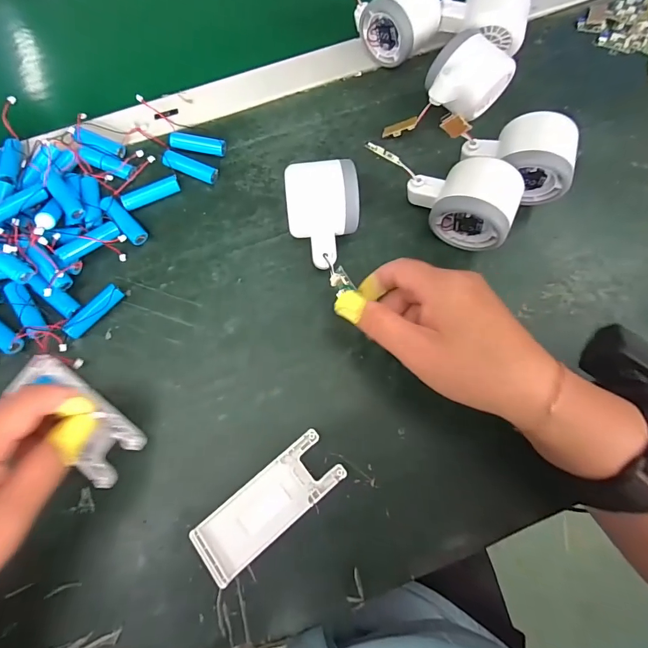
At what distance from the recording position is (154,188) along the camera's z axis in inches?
12.94

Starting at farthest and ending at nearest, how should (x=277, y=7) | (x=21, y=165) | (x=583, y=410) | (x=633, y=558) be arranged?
(x=277, y=7) > (x=21, y=165) > (x=633, y=558) > (x=583, y=410)

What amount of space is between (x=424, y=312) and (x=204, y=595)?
0.774ft

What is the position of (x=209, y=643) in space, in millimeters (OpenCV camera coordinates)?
(-75, 203, 272)

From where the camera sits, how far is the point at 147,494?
0.290m

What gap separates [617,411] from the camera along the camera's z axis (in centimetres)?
22.5

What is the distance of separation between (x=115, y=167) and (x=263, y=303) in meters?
0.179

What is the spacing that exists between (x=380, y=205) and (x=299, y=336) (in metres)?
0.138

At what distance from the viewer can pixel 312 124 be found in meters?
0.360

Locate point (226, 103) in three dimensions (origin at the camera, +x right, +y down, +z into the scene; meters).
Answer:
(-0.097, -0.219, 0.363)

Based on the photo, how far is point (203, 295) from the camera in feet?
1.055

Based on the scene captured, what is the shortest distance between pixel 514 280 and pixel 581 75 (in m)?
0.245

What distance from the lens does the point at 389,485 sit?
0.977 feet

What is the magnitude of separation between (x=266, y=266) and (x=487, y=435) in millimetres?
213

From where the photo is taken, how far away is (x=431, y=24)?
34.5 centimetres

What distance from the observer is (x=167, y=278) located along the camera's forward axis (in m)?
0.324

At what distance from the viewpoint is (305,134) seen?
358mm

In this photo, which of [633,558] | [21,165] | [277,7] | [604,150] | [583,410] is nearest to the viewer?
[583,410]

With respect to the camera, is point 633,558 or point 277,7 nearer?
point 633,558

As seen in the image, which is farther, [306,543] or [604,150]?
[604,150]

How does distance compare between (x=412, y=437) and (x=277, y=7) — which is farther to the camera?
(x=277, y=7)

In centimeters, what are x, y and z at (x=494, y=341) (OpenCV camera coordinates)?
(9.1, 0.8, 22.3)

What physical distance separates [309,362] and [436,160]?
8.60 inches
